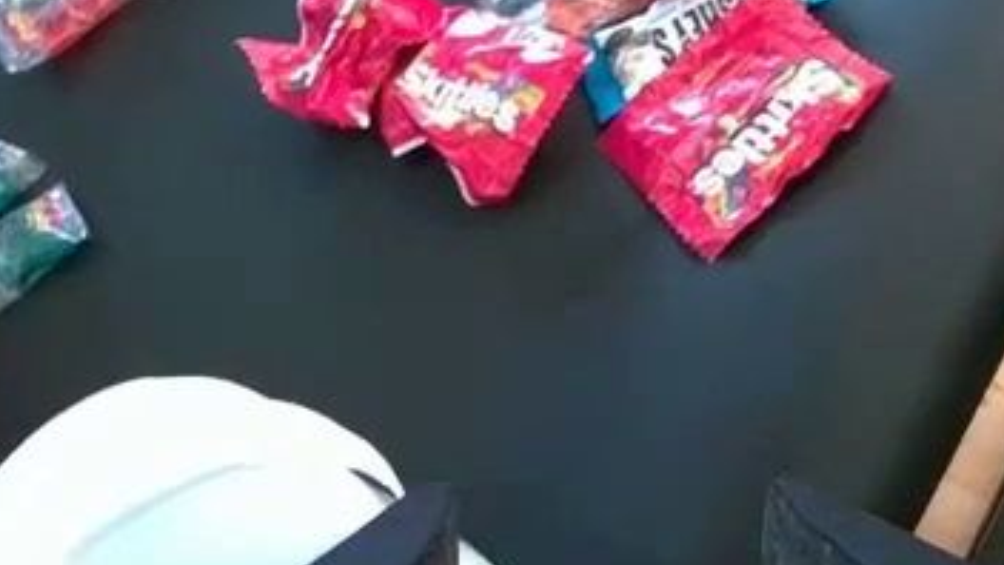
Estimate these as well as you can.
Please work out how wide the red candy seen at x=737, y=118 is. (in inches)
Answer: 3.2 inches
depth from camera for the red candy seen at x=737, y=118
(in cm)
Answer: 31.2 centimeters
